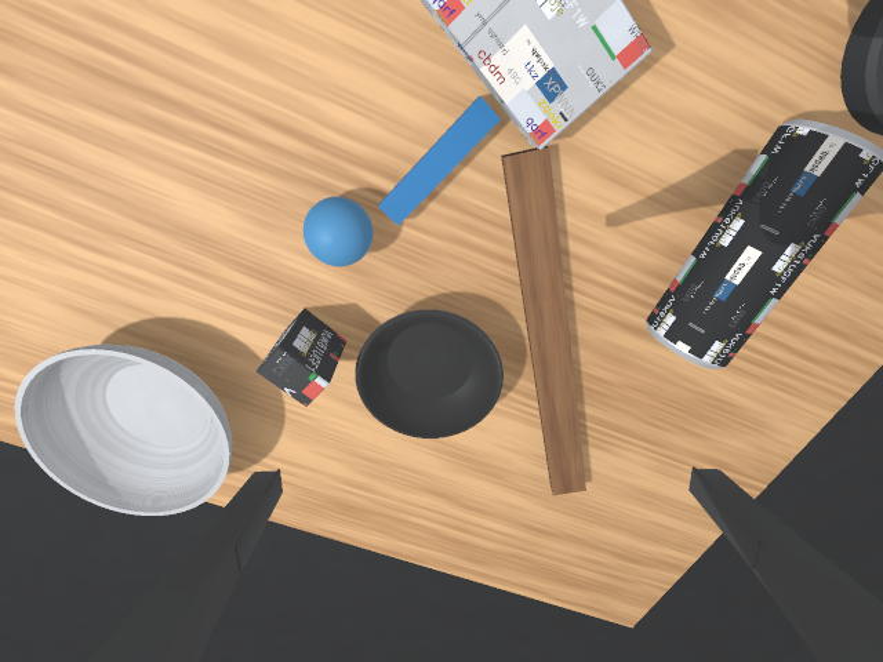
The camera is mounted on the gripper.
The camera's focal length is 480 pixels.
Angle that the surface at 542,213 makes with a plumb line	90 deg
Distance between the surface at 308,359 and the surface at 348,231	3.1 inches
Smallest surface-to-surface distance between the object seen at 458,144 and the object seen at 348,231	0.3 inches
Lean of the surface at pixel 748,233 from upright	40 deg
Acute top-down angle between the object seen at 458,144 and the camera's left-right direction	45 deg
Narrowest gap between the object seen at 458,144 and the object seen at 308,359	3.5 inches
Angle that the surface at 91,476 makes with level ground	64 deg
